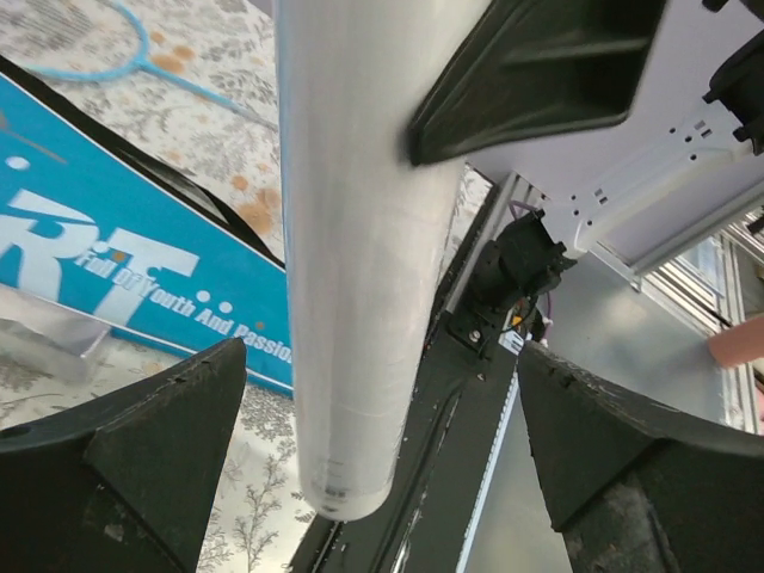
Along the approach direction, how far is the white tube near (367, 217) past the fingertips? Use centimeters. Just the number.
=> 3.1
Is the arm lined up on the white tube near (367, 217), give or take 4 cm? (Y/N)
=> Y
